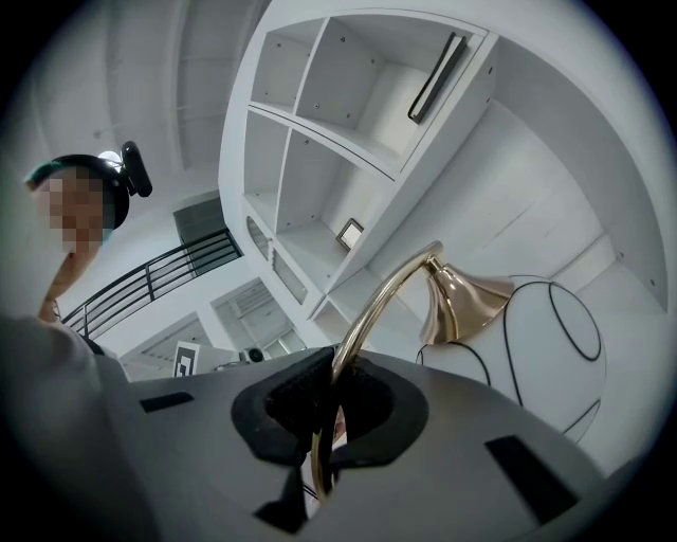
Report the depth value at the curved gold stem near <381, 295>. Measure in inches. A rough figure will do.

Roughly 4 in.

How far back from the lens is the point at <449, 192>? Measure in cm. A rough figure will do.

Roughly 36 cm.

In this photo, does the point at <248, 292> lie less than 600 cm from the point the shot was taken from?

Yes.

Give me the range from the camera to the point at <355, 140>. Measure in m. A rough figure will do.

Roughly 0.28 m.

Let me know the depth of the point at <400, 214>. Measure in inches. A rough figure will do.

Roughly 15 in.

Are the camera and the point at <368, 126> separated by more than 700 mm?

No.

